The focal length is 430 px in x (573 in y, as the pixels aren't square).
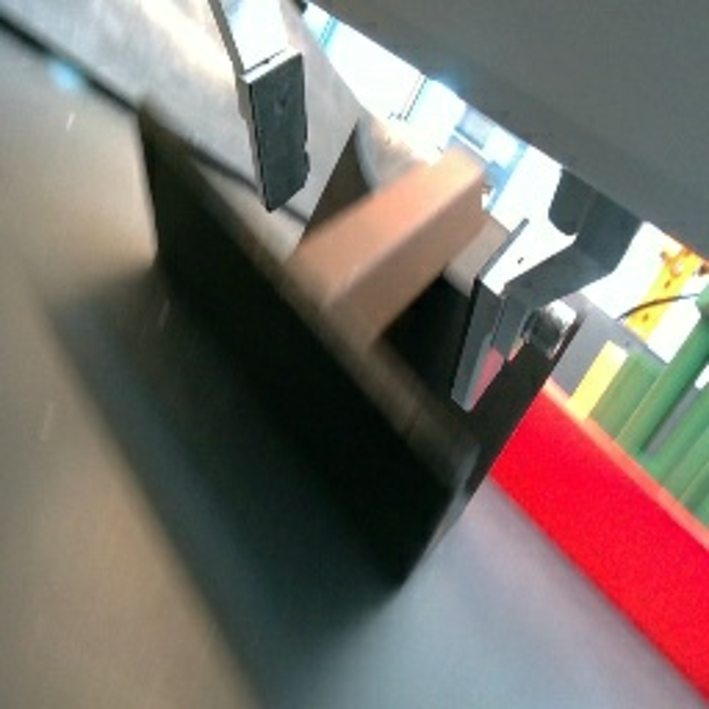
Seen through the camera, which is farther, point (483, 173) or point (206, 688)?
point (483, 173)

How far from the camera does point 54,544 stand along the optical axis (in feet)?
0.205

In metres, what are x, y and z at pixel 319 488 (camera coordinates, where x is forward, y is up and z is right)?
(0.120, -0.028, -0.007)

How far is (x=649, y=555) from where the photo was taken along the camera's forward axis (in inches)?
8.76

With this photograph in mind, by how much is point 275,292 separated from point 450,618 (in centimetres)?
8.1

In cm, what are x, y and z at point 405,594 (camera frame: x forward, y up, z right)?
(11.2, -4.7, 1.5)

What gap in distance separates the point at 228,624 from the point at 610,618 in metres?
0.210

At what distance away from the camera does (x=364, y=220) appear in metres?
0.135

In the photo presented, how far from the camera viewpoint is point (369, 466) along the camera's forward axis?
102 mm

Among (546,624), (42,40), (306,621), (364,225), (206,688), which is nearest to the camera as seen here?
(206,688)

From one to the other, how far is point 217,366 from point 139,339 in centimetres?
2.3

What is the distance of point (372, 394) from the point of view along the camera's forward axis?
0.092 m

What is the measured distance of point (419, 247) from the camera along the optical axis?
143 millimetres

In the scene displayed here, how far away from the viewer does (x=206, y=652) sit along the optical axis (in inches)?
2.60

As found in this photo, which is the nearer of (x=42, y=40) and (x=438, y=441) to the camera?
(x=438, y=441)

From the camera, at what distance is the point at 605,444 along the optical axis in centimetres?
23.0

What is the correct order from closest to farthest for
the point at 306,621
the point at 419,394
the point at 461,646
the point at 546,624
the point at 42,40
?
1. the point at 306,621
2. the point at 461,646
3. the point at 546,624
4. the point at 419,394
5. the point at 42,40

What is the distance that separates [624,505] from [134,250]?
0.814 feet

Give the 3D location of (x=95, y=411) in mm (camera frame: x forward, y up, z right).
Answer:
(86, -9, -50)

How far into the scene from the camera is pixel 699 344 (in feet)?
0.785

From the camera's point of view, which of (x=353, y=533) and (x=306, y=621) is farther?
(x=353, y=533)

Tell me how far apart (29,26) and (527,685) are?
326 millimetres

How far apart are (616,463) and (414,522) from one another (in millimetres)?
181
